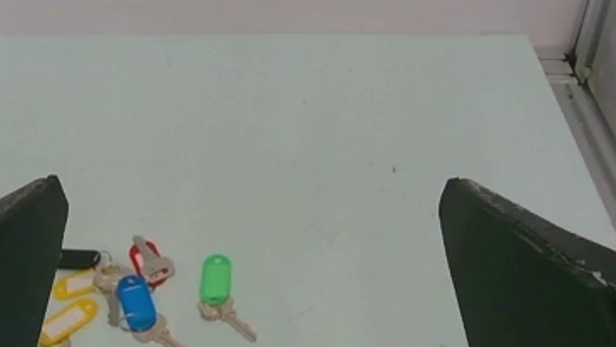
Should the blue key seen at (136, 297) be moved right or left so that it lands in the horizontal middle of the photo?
Right.

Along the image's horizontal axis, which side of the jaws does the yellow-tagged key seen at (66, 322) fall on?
Left.

